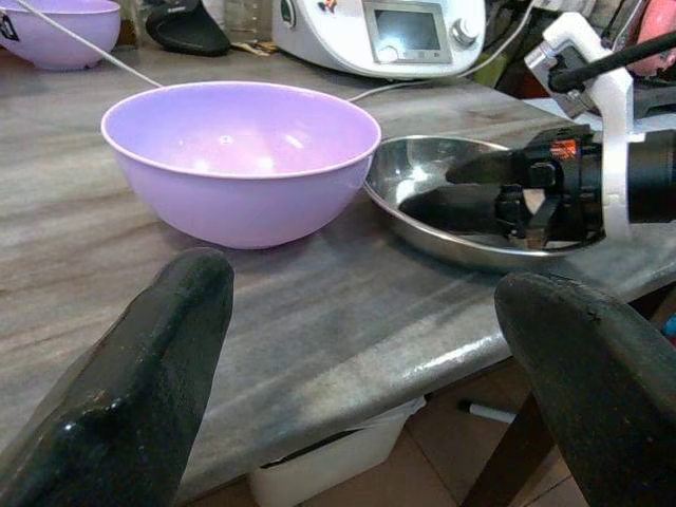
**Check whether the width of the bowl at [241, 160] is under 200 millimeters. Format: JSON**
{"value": true}

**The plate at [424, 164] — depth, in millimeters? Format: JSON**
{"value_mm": 323}

